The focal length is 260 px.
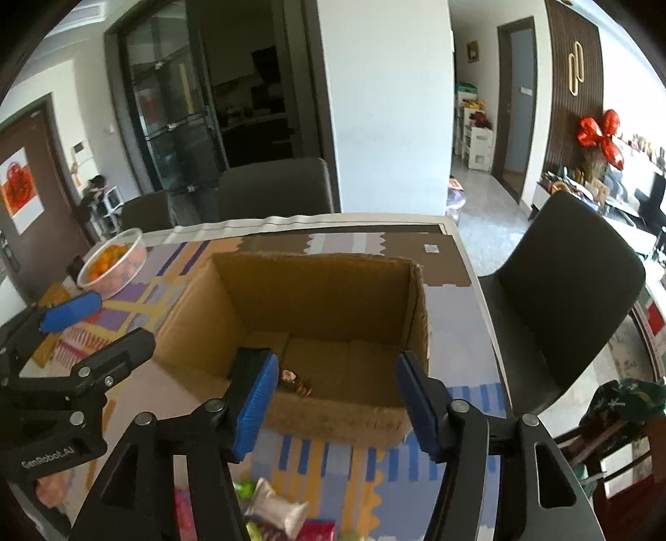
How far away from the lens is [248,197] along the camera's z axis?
73.6 centimetres

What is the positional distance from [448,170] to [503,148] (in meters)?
2.336

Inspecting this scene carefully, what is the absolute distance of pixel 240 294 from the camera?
1.039 ft

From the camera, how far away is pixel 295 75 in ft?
3.489

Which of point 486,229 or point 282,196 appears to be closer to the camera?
point 282,196

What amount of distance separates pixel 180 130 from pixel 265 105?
6.925 ft

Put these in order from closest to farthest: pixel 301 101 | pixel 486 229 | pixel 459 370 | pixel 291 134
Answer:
pixel 459 370 → pixel 301 101 → pixel 291 134 → pixel 486 229

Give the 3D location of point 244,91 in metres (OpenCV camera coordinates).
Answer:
(-1.300, -2.733, 2.656)

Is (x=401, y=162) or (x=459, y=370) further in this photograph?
(x=401, y=162)

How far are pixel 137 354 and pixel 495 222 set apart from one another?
2.467m

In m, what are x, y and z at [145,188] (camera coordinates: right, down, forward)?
(-1.514, -0.773, 1.498)

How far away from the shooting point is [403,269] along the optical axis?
0.243m

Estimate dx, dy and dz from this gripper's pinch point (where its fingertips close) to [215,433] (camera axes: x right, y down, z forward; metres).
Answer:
(-0.038, 0.009, -0.066)

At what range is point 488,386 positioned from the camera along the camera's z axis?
0.278m

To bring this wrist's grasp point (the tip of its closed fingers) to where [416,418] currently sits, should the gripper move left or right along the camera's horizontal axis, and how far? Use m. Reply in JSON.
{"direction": "right", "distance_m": 0.029}

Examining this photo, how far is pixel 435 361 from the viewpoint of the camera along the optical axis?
320 mm

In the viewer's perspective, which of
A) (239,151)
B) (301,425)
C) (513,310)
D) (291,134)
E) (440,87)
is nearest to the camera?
(301,425)

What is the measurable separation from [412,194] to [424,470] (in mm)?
1342

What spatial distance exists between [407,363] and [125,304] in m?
0.656

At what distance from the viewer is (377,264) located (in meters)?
0.246

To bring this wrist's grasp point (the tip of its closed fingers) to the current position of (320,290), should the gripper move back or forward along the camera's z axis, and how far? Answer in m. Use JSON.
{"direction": "forward", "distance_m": 0.155}

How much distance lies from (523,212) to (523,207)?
58 millimetres

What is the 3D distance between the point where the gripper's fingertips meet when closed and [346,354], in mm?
214

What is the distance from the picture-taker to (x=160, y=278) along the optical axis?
20.56 inches

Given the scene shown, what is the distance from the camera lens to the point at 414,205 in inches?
53.47

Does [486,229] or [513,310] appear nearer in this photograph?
[513,310]

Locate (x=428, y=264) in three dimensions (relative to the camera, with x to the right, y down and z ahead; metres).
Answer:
(0.173, -0.041, 0.460)
